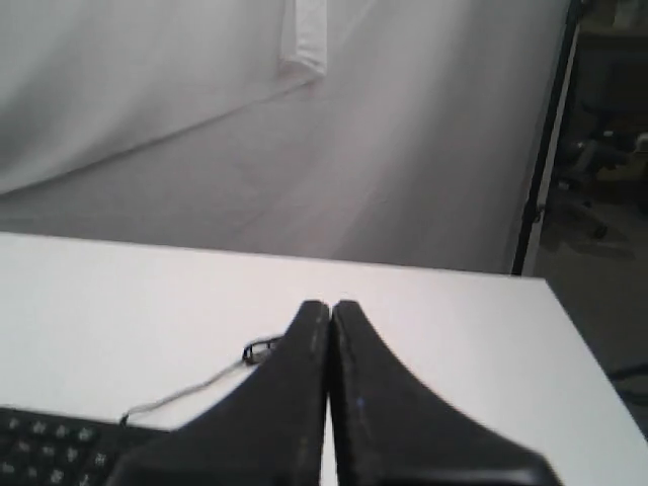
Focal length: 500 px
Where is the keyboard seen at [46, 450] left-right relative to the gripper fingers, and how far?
That's 8.5 in left.
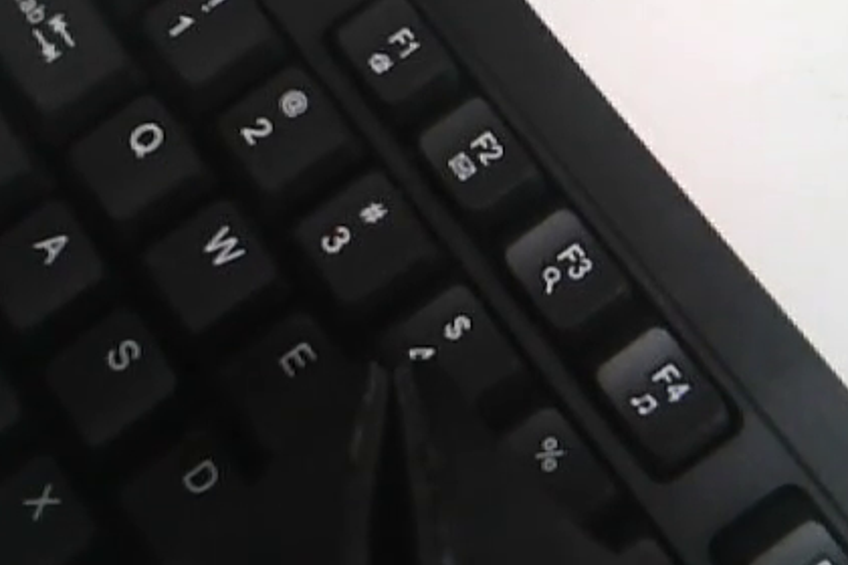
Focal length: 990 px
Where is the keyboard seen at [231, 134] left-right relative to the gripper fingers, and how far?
That's 0.8 in left.
